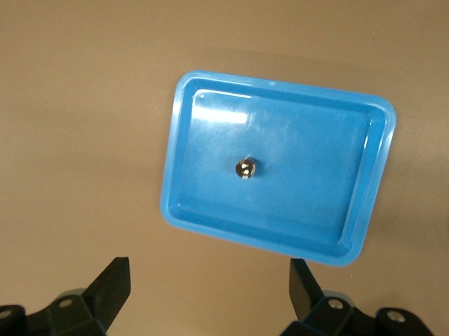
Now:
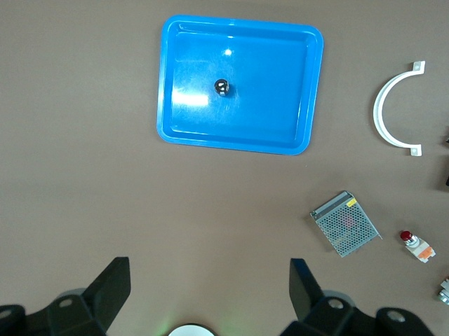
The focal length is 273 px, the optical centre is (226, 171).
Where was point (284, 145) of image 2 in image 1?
[324, 250]
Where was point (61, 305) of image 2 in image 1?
on the gripper
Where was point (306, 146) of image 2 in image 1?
[356, 258]
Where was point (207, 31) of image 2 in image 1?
[234, 92]
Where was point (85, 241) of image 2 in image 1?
hidden
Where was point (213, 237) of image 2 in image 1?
out of view
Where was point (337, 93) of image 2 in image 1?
[407, 187]
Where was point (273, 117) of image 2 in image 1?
[312, 210]
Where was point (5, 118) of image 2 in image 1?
out of view
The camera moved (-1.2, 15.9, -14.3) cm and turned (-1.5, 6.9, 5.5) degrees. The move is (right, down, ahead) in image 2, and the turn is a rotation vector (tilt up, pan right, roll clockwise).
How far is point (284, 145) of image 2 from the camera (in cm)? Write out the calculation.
Same point in image 1: (324, 250)
Lens distortion: small
Corrected for the turn = (324, 250) rotated by (1.5, -6.9, -5.5) degrees = (294, 232)
Disparity in y = 232 − 145 = 87 px
Pixels from centre = 232 − 171 = 61 px
Depth = (focal length × move down − pixels from centre × move ahead) ÷ disparity = (273 × 15.9 − 61 × (-14.3)) ÷ 87 = (4340.7 − (-872.3)) ÷ 87 = 5213 ÷ 87 = 59.9 cm
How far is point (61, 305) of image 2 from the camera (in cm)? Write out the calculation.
Same point in image 1: it moves with the camera, so can't triangulate
Depth by eye ≈ 10.3 cm
